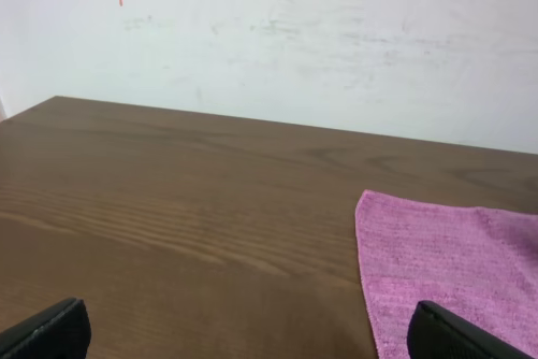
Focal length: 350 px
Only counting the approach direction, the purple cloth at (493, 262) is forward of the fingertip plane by 20.8 cm.
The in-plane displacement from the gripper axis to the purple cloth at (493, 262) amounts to 24.5 cm to the right and 13.9 cm down.
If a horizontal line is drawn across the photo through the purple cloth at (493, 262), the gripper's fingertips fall below it.
